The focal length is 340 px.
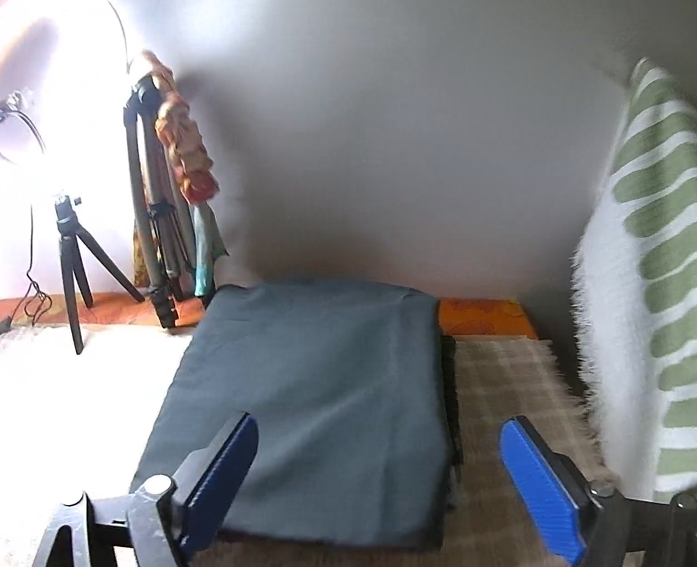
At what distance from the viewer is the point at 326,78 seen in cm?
31.8

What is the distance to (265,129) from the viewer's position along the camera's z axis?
349mm

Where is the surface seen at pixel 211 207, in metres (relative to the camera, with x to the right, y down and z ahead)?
(-0.174, -0.099, 0.403)

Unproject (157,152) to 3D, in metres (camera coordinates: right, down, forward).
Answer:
(-0.202, -0.142, 0.300)

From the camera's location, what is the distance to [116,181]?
35.1 centimetres

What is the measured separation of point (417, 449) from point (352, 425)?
48 millimetres

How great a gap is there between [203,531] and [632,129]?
50.7 centimetres

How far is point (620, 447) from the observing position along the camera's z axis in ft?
0.849

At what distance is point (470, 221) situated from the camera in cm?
43.2

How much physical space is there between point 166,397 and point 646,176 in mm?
558

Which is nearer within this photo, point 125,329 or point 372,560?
point 372,560

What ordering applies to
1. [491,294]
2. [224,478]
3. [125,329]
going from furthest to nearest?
[491,294] > [125,329] > [224,478]

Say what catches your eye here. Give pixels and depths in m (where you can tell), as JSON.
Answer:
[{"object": "checked blanket", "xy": [506, 380], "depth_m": 0.361}, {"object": "striped pillow", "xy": [694, 292]}]

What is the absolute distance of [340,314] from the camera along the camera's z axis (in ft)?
1.037

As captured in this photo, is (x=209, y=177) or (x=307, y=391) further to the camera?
(x=209, y=177)

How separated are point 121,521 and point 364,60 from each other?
393mm

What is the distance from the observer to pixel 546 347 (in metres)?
0.409

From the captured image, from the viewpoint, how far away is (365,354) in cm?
26.8
